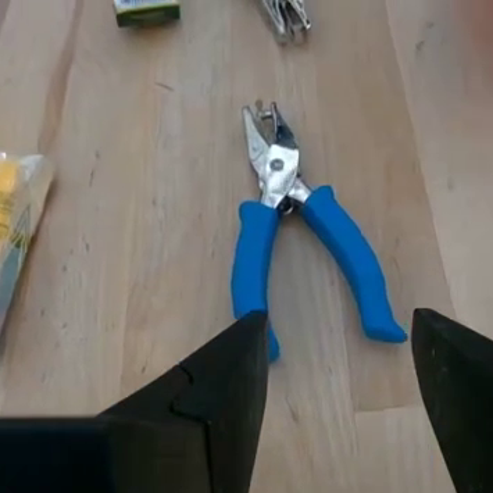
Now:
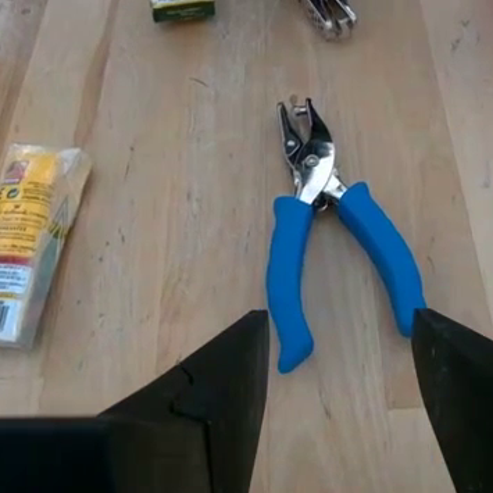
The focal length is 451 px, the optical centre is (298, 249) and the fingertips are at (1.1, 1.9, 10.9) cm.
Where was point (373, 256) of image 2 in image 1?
[339, 259]
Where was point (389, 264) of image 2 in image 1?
[355, 267]
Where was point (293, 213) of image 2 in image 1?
[259, 217]
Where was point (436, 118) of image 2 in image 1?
[401, 121]
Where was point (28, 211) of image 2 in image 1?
out of view
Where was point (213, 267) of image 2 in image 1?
[179, 273]
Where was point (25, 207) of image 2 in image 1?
out of view
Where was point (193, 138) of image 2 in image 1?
[159, 143]
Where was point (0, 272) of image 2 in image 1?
out of view
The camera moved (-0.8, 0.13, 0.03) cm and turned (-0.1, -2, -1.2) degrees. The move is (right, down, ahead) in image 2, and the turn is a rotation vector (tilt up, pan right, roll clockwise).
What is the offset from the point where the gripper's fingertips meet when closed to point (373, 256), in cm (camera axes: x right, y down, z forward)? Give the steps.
Same point in image 1: (339, 259)
Lens distortion: small
Corrected for the turn = (339, 259) rotated by (0.1, 2, 1.2) degrees = (355, 259)
Disparity in x = 355 - 373 = -18 px
Pixels from centre = 355 - 298 = 57 px
Depth = (focal length * move right - pixels from centre * move ahead) / disparity = (451 * (-0.8) - 57 * 0.03) / (-18) = (-360.8 - 1.71) / (-18) = -362.51 / (-18) = 20.1 cm
Right of the camera = (x - centre x) * depth / focal length = (373 - 298) * 20.1 / 451 = 3.3 cm
Down from the camera = (y - centre y) * depth / focal length = (256 - 249) * 20.1 / 451 = 0.3 cm
From the fingertips = (right, down, depth) - fingertips = (3.3, 0.3, 20.1) - (1.1, 1.9, 10.9) = (2.2, -1.6, 9.2) cm
Between the fingers? no
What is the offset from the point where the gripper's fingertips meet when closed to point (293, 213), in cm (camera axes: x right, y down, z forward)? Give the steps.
Same point in image 1: (259, 217)
Lens distortion: small
Corrected for the turn = (259, 217) rotated by (0.1, 2, 1.2) degrees = (275, 216)
Disparity in x = 275 - 293 = -18 px
Pixels from centre = 275 - 298 = -23 px
Depth = (focal length * move right - pixels from centre * move ahead) / disparity = (451 * (-0.8) - (-23) * 0.03) / (-18) = (-360.8 - (-0.69)) / (-18) = -360.11 / (-18) = 20.0 cm
Right of the camera = (x - centre x) * depth / focal length = (293 - 298) * 20.0 / 451 = -0.2 cm
Down from the camera = (y - centre y) * depth / focal length = (213 - 249) * 20.0 / 451 = -1.6 cm
From the fingertips = (right, down, depth) - fingertips = (-0.2, -1.6, 20.0) - (1.1, 1.9, 10.9) = (-1.3, -3.5, 9.1) cm
Between the fingers? no
